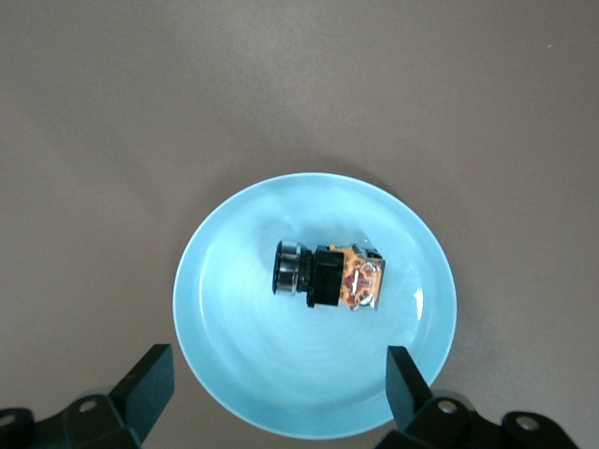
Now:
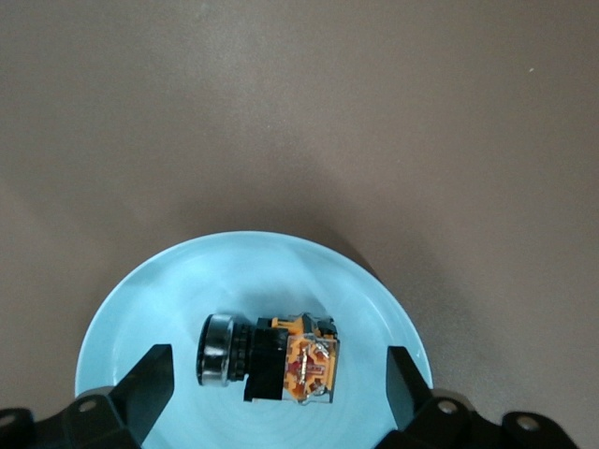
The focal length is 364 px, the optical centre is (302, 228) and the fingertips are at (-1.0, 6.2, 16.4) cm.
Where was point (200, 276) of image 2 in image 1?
[270, 210]
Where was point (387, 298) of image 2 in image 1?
[421, 230]
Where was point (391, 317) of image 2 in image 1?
[423, 246]
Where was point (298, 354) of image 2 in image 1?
[351, 270]
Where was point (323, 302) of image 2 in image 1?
[368, 234]
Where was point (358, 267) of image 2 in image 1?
[399, 202]
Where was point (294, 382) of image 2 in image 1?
[347, 292]
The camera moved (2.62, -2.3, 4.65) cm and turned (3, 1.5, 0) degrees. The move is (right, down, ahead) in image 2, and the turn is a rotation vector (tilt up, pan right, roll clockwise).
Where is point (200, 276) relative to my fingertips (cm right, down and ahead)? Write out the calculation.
In image 1: (270, 210)
Lens distortion: small
Corrected for the turn = (270, 210) rotated by (-3, -1.5, 0) degrees = (260, 229)
Disparity in x = 260 - 200 = 60 px
Pixels from centre = 260 - 302 = -42 px
Depth = (focal length * move right - pixels from centre * move ahead) / disparity = (364 * 2.62 - (-42) * 4.65) / 60 = (953.68 - (-195.3)) / 60 = 1148.98 / 60 = 19.1 cm
Right of the camera = (x - centre x) * depth / focal length = (200 - 302) * 19.1 / 364 = -5.4 cm
Down from the camera = (y - centre y) * depth / focal length = (276 - 228) * 19.1 / 364 = 2.5 cm
From the fingertips = (right, down, depth) - fingertips = (-5.4, 2.5, 19.1) - (-1.0, 6.2, 16.4) = (-4.4, -3.7, 2.7) cm
Between the fingers? no
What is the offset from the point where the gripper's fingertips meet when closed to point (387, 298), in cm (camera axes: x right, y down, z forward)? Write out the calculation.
In image 1: (421, 230)
Lens distortion: small
Corrected for the turn = (421, 230) rotated by (-3, -1.5, 0) degrees = (411, 249)
Disparity in y = 249 - 298 = -49 px
Pixels from centre = 249 - 228 = 21 px
Depth = (focal length * move down - pixels from centre * move ahead) / disparity = (364 * (-2.3) - 21 * 4.65) / (-49) = (-837.2 - 97.65) / (-49) = -934.85 / (-49) = 19.1 cm
Right of the camera = (x - centre x) * depth / focal length = (387 - 302) * 19.1 / 364 = 4.5 cm
Down from the camera = (y - centre y) * depth / focal length = (298 - 228) * 19.1 / 364 = 3.7 cm
From the fingertips = (right, down, depth) - fingertips = (4.5, 3.7, 19.1) - (-1.0, 6.2, 16.4) = (5.5, -2.5, 2.7) cm
Between the fingers? no
